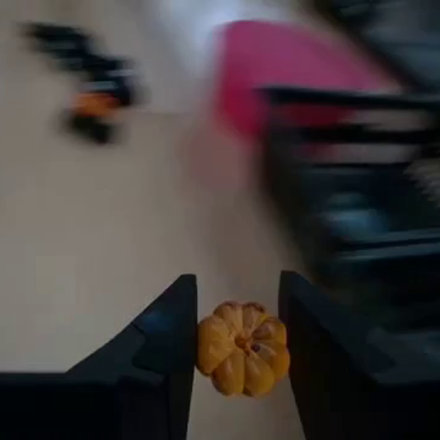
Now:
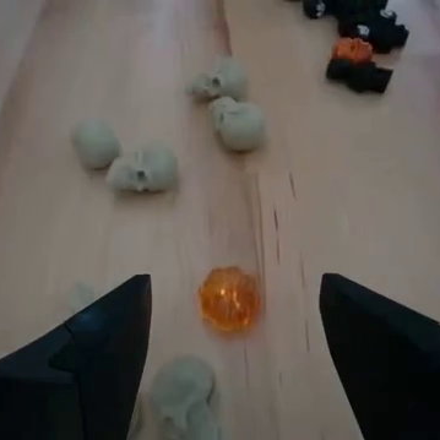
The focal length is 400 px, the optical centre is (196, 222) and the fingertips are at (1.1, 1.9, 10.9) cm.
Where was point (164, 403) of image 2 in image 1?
out of view
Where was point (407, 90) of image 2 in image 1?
[142, 142]
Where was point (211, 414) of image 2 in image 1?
out of view
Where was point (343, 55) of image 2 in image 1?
[80, 107]
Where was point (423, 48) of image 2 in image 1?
[164, 106]
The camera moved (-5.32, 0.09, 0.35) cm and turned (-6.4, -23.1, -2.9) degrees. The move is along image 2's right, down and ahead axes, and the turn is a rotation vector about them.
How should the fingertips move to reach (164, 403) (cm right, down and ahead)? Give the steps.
Same point in image 1: out of view, so can't triangulate
Depth by eye ~ 12.6 cm
Right of the camera = (x - centre x) * depth / focal length = (164 - 196) * 12.6 / 400 = -1.0 cm
Down from the camera = (y - centre y) * depth / focal length = (403 - 222) * 12.6 / 400 = 5.7 cm
From the fingertips = (right, down, depth) - fingertips = (-1.0, 5.7, 12.6) - (1.1, 1.9, 10.9) = (-2.1, 3.8, 1.7) cm
If I closed now, would that point be between the fingertips? no
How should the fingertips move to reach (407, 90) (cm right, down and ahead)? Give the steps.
Same point in image 1: (142, 142)
Lens distortion: small
Corrected for the turn = (142, 142) rotated by (6.4, 23.1, 2.9) degrees = (313, 92)
Disparity in x = 313 - 407 = -94 px
Pixels from centre = 313 - 196 = 117 px
Depth = (focal length * move right - pixels from centre * move ahead) / disparity = (400 * (-5.32) - 117 * 0.35) / (-94) = (-2128 - 40.95) / (-94) = -2168.95 / (-94) = 23.1 cm
Right of the camera ~ 12.3 cm
Down from the camera ~ -7.8 cm
From the fingertips = (right, down, depth) - fingertips = (12.3, -7.8, 23.1) - (1.1, 1.9, 10.9) = (11.2, -9.7, 12.2) cm
If I closed now, would that point be between the fingertips? no
